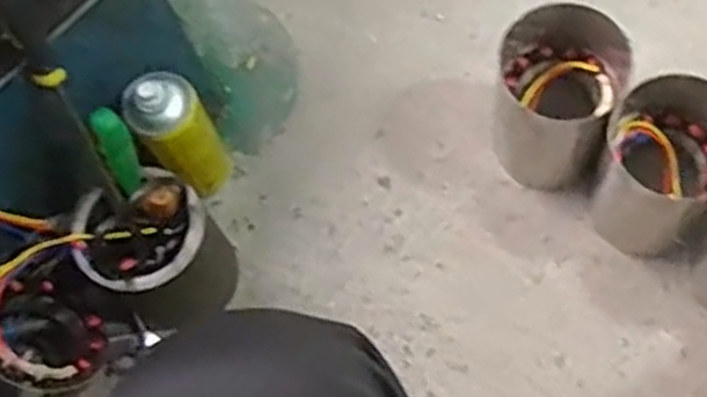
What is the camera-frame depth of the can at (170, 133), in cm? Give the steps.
Edge pixels: (135, 78), (225, 184)
Physical size across the view ≈ 13.3 cm
Size in the image = sqrt((225 - 135)^2 + (184 - 78)^2) = 139 px
Focal length ≈ 900 px
Depth = focal length * physical size / size in the image = 900 * 13.3 / 139 = 86.1 cm
